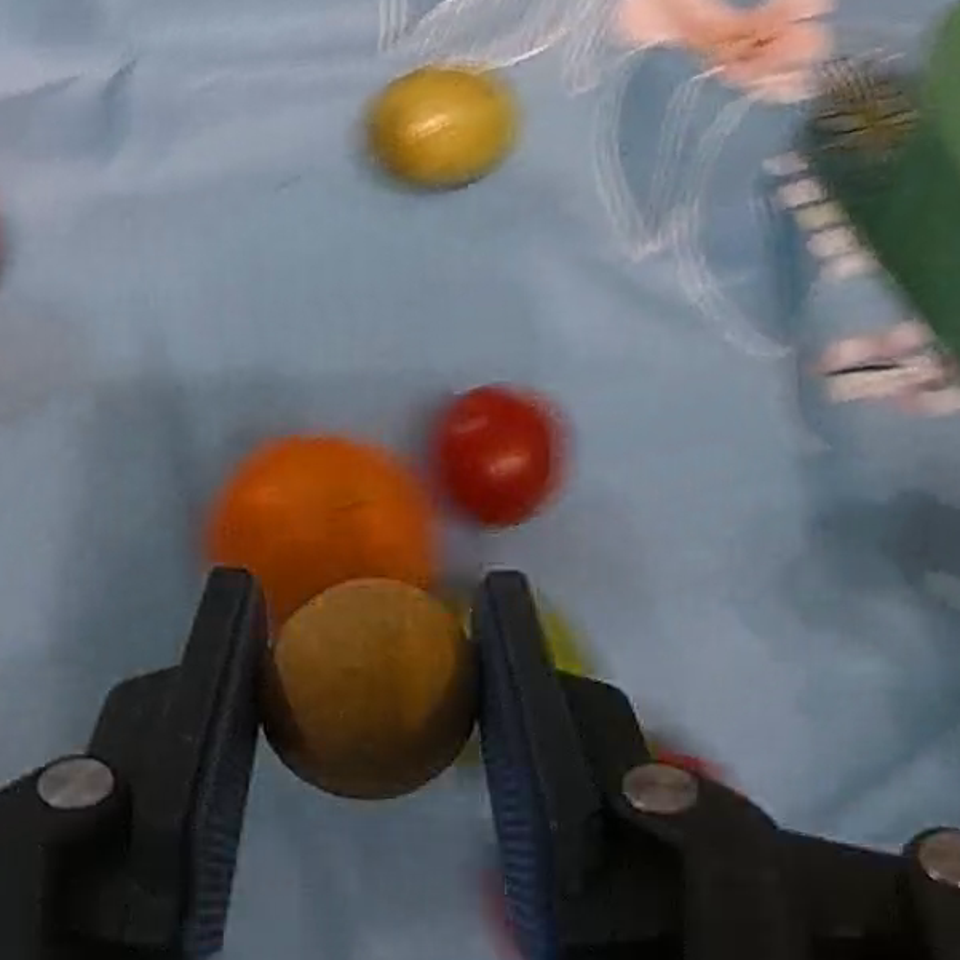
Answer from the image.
Q: What's the distance to the small red tomato seen at x=497, y=444 from the camera position?
A: 21.3 cm
Q: Is the breadth of the yellow-green fruit seen at x=443, y=128 smaller than 9 cm?
A: yes
Q: How much is the distance from the small red tomato seen at x=497, y=444 to the yellow-green fruit seen at x=443, y=128?
A: 10.0 cm
Q: Can you estimate how wide the small red tomato seen at x=497, y=444 actually is?
A: 2.9 cm
Q: Looking at this photo, what's the depth of the yellow-green fruit seen at x=443, y=128?
A: 26.9 cm
